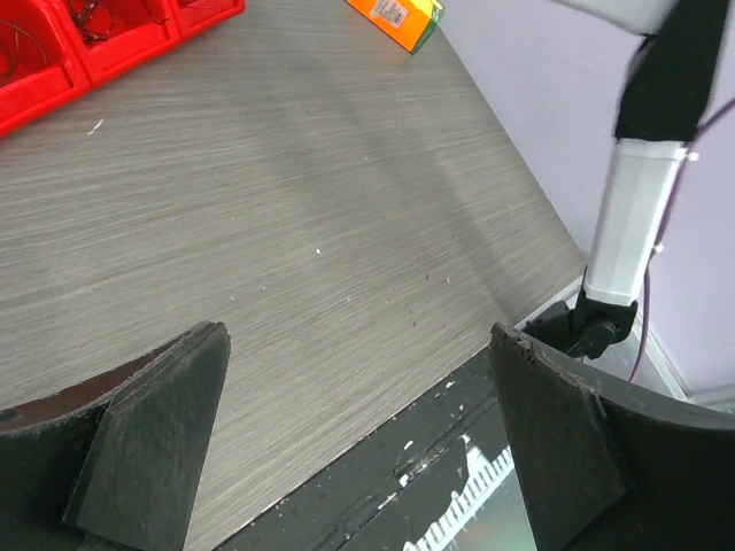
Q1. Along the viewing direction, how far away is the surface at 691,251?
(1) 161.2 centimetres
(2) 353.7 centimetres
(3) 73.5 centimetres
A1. 3

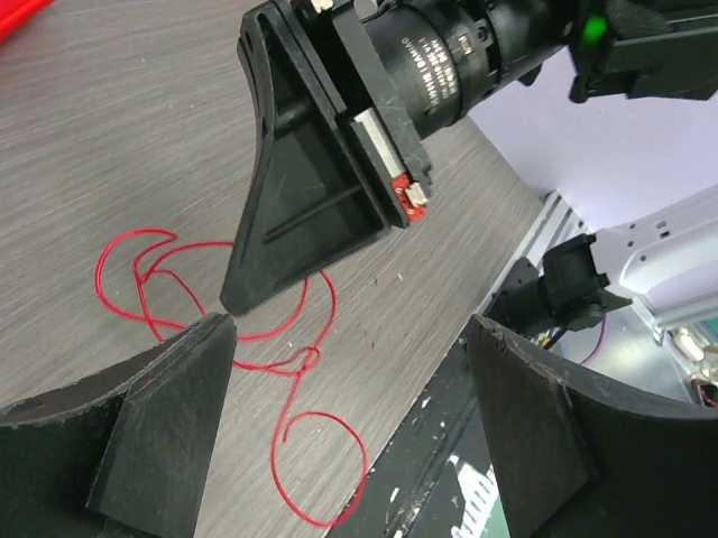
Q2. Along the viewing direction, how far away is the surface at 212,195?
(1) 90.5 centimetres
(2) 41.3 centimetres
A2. 2

